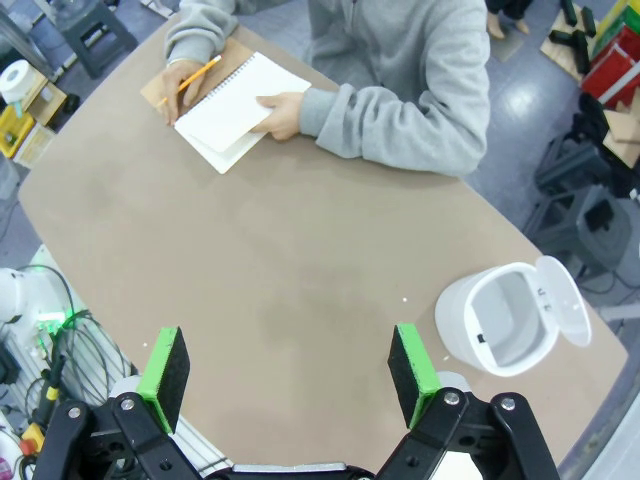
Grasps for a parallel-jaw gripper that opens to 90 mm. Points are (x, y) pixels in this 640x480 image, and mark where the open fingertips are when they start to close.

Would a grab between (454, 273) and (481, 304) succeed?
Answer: Yes

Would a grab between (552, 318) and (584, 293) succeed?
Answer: Yes

